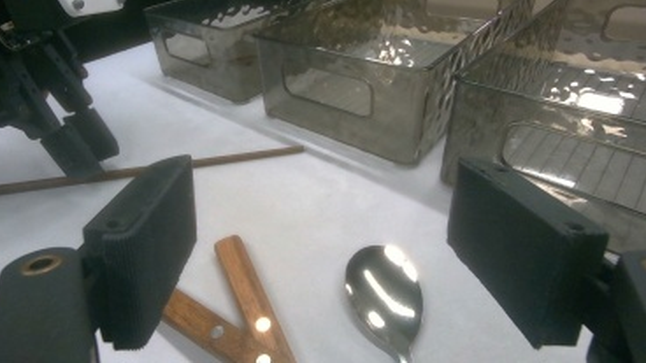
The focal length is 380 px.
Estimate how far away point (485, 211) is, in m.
0.086
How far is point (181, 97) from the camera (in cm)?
40.9
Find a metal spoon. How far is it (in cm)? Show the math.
Pixel: (385, 291)
Opposite edges: (350, 304), (422, 304)
Size in the image = 422 - 350 = 72 px
Real size ≈ 3.4 cm
Depth = focal length × real size / size in the image = 380 × 3.4 / 72 = 17.9 cm
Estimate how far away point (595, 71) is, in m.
0.379
